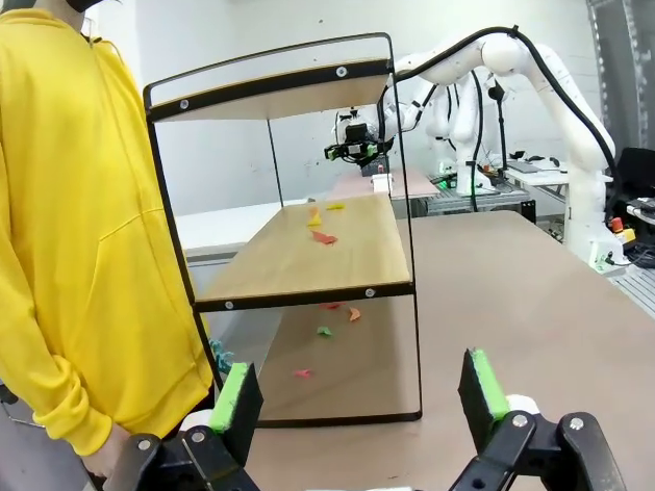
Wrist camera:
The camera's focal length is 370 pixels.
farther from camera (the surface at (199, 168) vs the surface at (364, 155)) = The surface at (199, 168)
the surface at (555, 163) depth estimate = 2305 millimetres
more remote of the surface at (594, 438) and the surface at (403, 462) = The surface at (403, 462)
